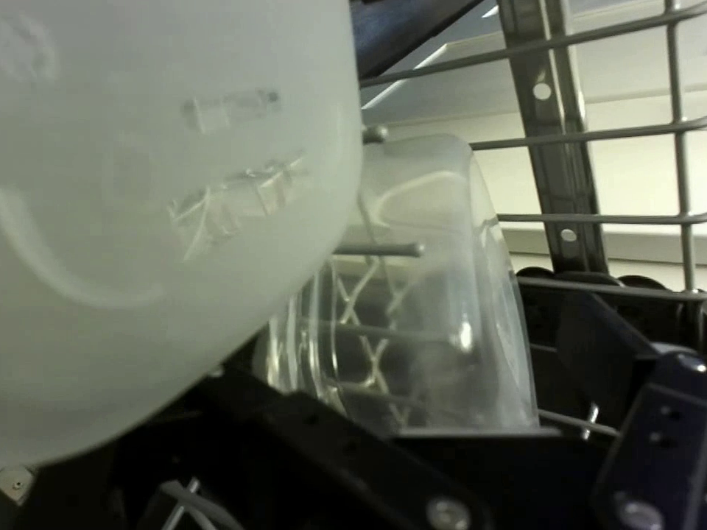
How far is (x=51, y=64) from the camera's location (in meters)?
0.073

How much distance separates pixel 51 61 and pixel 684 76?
551mm

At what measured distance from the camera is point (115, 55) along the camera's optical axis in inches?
3.17

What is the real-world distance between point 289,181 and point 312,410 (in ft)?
0.158

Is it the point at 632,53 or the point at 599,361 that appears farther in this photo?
the point at 632,53

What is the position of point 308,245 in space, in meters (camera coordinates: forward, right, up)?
(0.120, -0.010, 0.004)

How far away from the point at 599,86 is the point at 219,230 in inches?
21.08

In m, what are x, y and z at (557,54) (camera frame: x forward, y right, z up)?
(0.241, 0.088, 0.091)

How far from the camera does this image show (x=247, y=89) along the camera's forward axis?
0.103m

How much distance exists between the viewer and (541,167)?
0.277 meters

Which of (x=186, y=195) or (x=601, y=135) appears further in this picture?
(x=601, y=135)

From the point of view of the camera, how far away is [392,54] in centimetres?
98.6

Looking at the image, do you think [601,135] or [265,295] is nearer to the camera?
[265,295]

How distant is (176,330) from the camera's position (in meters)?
0.090

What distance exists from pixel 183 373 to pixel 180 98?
0.048 meters

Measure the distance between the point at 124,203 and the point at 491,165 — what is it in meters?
0.437

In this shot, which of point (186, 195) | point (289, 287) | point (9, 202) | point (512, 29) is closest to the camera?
point (9, 202)

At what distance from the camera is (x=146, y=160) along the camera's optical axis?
84 millimetres

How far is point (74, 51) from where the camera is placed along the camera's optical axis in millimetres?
76

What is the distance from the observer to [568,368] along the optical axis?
0.528ft

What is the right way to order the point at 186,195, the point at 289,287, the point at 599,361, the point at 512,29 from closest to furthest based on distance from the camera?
the point at 186,195 → the point at 289,287 → the point at 599,361 → the point at 512,29

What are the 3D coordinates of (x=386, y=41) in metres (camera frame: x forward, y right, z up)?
(1.012, 0.059, 0.416)

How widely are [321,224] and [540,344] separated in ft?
0.786
